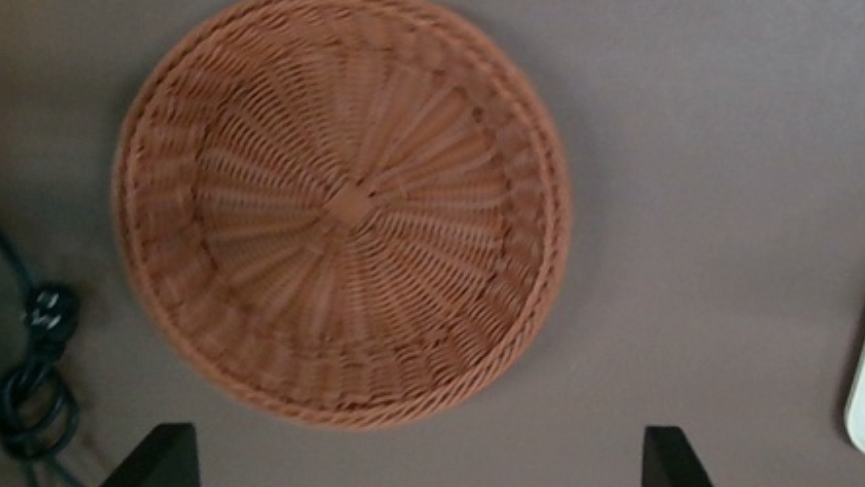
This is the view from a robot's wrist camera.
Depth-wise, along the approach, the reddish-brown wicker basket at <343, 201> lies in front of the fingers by three hundred sixty-one millimetres.
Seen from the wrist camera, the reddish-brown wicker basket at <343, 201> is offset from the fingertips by eighty-one millimetres to the left.
